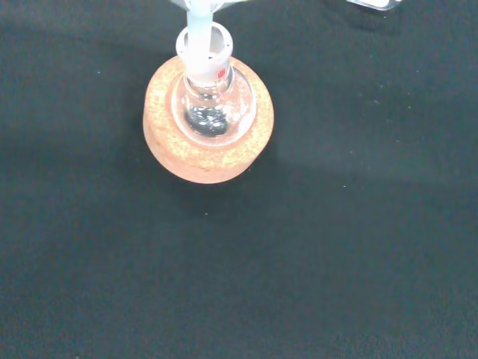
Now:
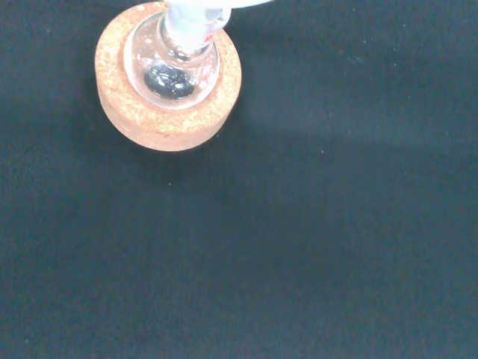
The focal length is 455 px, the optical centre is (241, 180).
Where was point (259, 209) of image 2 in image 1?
[287, 238]
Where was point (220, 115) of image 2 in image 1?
[255, 152]
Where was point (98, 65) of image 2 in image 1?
[149, 107]
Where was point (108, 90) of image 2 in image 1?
[157, 129]
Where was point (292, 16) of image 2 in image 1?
[316, 62]
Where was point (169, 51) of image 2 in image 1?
[214, 97]
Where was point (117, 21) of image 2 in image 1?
[165, 67]
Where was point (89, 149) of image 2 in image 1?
[134, 180]
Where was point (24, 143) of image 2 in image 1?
[77, 175]
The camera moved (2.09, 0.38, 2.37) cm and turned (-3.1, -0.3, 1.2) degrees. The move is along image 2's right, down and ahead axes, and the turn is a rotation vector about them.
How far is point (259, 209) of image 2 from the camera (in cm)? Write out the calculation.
In image 1: (287, 238)
Lens distortion: small
Corrected for the turn = (287, 238) rotated by (3.1, 0.3, -1.2) degrees = (290, 212)
Shift in x = 290 - 259 = 31 px
Pixels from centre = 290 - 241 = 49 px
Depth = (focal length · move right - pixels from centre · move ahead) / shift = (455 · 2.09 - 49 · 2.37) / 31 = (950.95 - 116.13) / 31 = 834.82 / 31 = 26.9 cm
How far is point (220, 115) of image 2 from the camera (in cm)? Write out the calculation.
In image 1: (255, 152)
Lens distortion: small
Corrected for the turn = (255, 152) rotated by (3.1, 0.3, -1.2) degrees = (257, 127)
Shift in x = 257 - 220 = 37 px
Pixels from centre = 257 - 241 = 16 px
Depth = (focal length · move right - pixels from centre · move ahead) / shift = (455 · 2.09 - 16 · 2.37) / 37 = (950.95 - 37.92) / 37 = 913.03 / 37 = 24.7 cm
